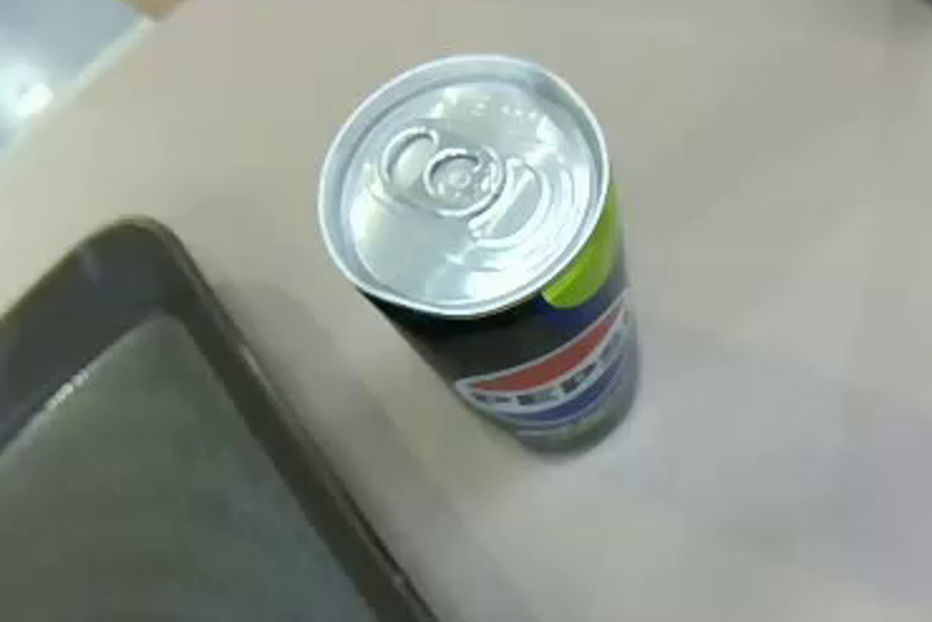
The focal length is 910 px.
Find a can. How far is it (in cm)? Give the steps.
Location: (469, 197)
Edge pixels: (355, 281), (619, 230)
Span in the image = sqrt((619 - 355)^2 + (281 - 230)^2) = 269 px
Physical span: about 4.5 cm
Distance from the camera = focal length * physical span / span in the image = 910 * 4.5 / 269 = 15.2 cm
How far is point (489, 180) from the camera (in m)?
0.145
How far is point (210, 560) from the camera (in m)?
0.259
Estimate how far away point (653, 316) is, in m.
0.254
